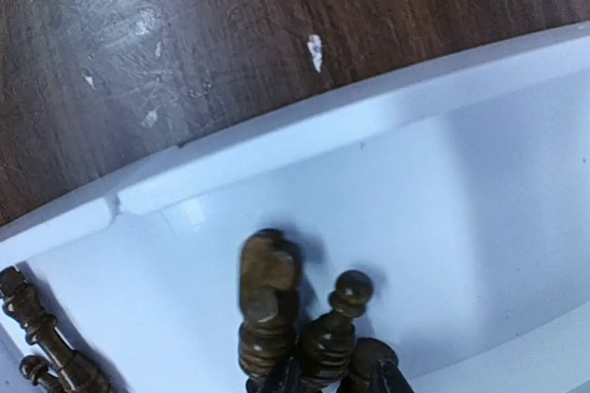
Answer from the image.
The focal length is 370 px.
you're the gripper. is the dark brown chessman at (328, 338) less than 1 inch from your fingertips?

Yep

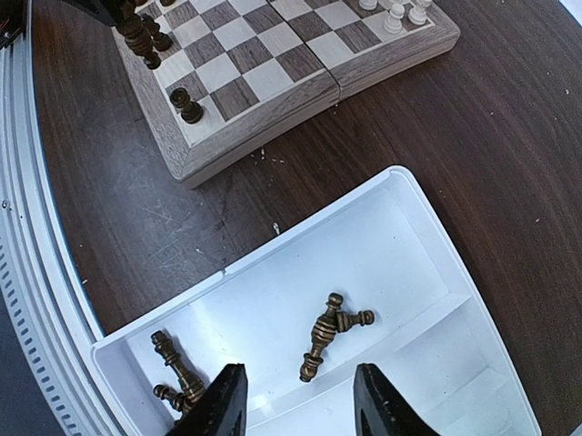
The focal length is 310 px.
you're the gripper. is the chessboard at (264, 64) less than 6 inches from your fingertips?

Nope

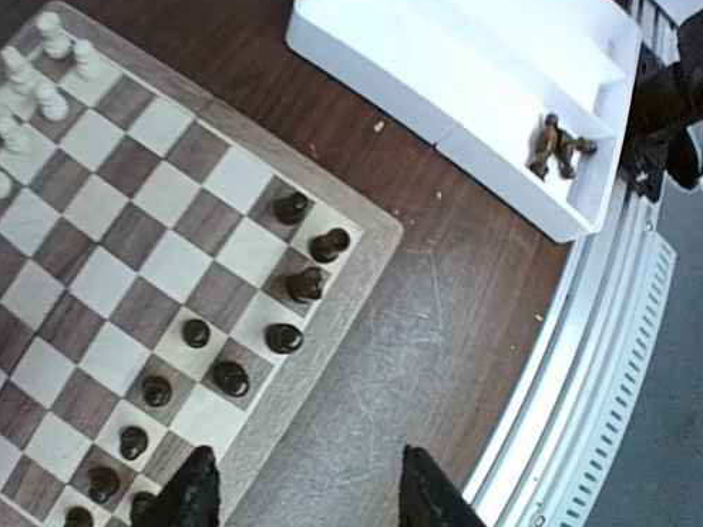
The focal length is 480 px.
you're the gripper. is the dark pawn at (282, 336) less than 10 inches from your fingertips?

Yep

